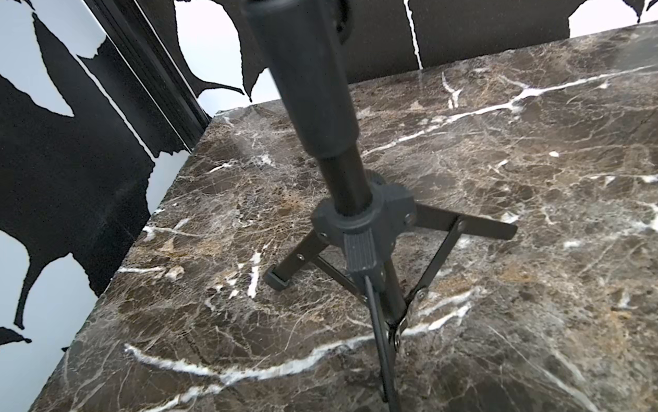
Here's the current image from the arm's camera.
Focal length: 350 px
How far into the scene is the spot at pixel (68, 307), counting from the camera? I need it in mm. Somewhere near 341 millimetres.
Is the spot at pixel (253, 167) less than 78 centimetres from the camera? Yep
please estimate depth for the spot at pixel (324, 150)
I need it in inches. Estimated at 4.3 inches.
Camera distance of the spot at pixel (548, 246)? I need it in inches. 7.5 inches or so.
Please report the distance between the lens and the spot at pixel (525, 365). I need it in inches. The depth is 6.0 inches.
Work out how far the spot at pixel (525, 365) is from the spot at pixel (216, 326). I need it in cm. That's roughly 19.0 centimetres.
